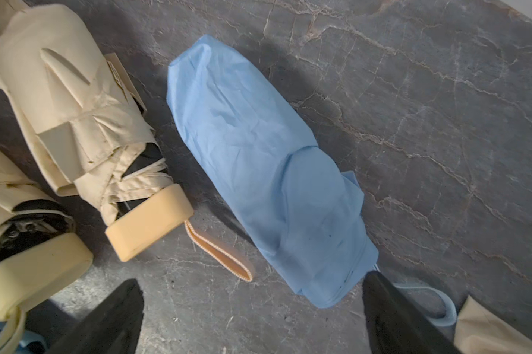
How far does the camera sit from the blue fabric @ (287, 194)? I need it in mm. Just the number.
Answer:
149
is the blue fabric @ (287, 194) more right than the gripper fingers
Answer:
yes
Give the vertical distance between the gripper's pointing direction and the blue fabric @ (287, 194) in the hand-mounted camera view. I need it in mm. Just the number. Positive means up.
Answer:
3
